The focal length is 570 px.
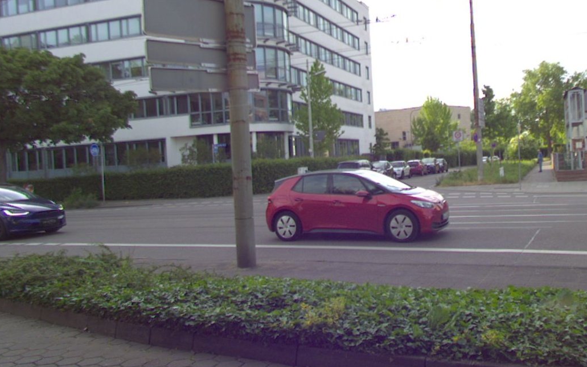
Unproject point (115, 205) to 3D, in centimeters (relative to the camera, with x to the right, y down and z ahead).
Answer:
(-1004, 120, 3397)

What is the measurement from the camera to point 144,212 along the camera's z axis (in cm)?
2650

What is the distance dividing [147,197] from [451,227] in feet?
80.6

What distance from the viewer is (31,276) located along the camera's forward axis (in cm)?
748

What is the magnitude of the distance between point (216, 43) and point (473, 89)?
22.9 meters

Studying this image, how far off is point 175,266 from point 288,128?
33481 millimetres

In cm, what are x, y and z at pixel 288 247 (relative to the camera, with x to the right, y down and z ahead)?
(-8, 133, 1245)

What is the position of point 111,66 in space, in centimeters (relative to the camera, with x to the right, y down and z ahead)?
(-1455, -920, 4789)

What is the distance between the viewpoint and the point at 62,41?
47.9m

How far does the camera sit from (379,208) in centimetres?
1183

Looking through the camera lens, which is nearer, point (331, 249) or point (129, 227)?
point (331, 249)

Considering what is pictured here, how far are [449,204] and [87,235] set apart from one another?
39.6ft

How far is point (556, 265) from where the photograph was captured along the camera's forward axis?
855cm

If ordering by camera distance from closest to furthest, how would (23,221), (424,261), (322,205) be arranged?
(424,261) → (322,205) → (23,221)

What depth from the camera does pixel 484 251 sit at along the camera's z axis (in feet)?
33.3

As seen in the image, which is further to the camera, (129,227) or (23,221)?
(129,227)

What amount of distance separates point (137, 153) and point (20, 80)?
37.6ft

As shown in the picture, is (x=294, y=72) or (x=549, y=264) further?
(x=294, y=72)

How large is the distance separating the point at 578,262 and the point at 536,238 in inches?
94.7

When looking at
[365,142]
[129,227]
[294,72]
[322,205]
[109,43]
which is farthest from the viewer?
[365,142]

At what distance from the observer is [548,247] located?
1001 cm

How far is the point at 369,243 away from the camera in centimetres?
1210

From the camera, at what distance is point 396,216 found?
1171cm
